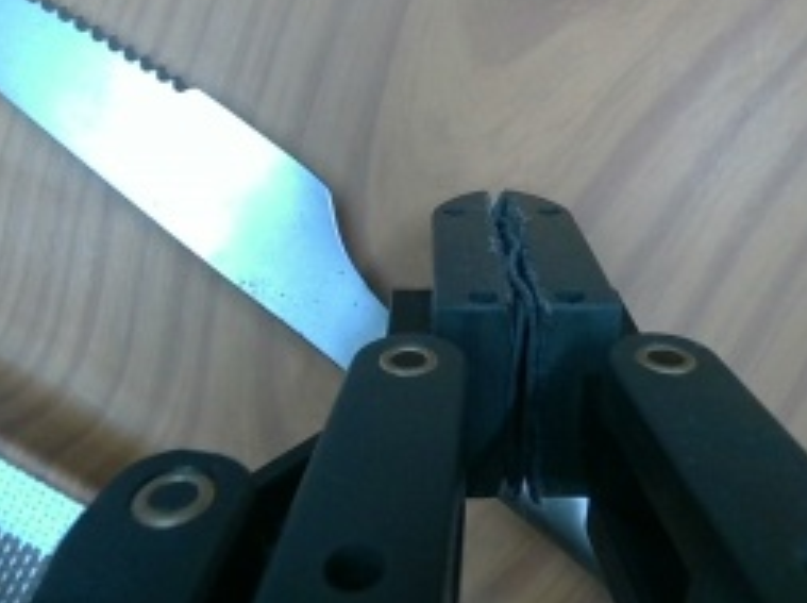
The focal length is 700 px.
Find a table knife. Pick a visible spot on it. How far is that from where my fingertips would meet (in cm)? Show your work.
Where the fingertips would meet: pixel (508, 293), depth ≈ 11.2 cm
Table knife: pixel (202, 167), depth ≈ 11.0 cm
Forward = object depth − fingertip depth = 11.0 − 11.2 = -0.2 cm
Right of the fingertips ≈ -4.9 cm
Down from the fingertips ≈ -2.0 cm
Total distance = √(forward² + right² + down²) = √((-0.2)² + (-4.9)² + (-2.0)²) = 5.3 cm
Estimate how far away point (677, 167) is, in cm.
11.2
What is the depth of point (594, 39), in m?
0.112
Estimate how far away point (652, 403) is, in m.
0.067
